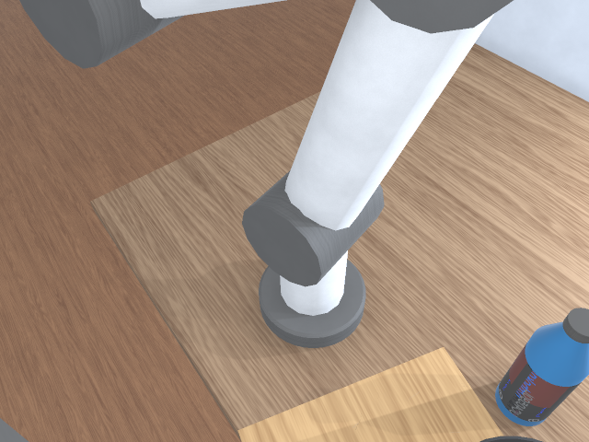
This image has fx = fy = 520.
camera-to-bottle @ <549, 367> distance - 51.9cm
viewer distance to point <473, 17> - 26.8cm
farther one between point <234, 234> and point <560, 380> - Point <234, 234>
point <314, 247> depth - 51.3cm
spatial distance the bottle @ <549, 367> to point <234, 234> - 46.0cm
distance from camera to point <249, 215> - 55.1cm
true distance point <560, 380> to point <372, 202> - 25.1cm
